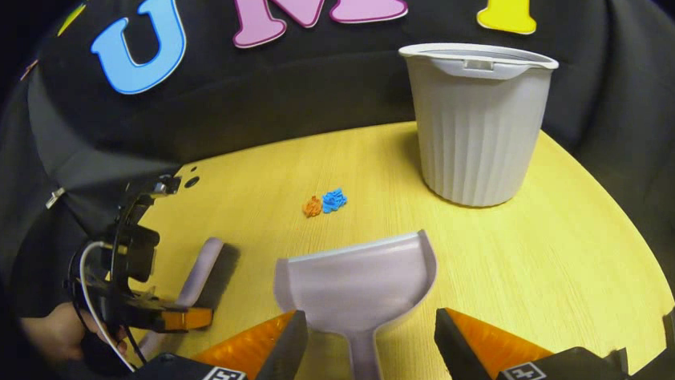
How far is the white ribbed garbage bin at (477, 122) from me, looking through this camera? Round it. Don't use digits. Twenty-six centimetres.
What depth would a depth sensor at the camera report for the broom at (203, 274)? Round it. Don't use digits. Thirty-one centimetres.
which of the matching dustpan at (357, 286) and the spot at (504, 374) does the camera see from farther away The matching dustpan at (357, 286).
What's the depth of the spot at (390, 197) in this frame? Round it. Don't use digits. Forty-three centimetres.
